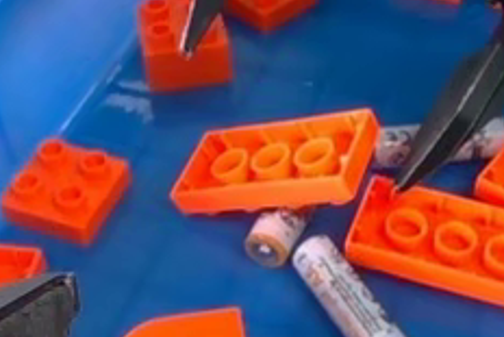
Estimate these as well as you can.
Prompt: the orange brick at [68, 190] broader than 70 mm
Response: nope

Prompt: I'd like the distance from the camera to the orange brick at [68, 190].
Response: 251 mm

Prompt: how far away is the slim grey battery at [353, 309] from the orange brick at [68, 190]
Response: 91 mm

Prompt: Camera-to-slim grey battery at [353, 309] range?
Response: 227 mm

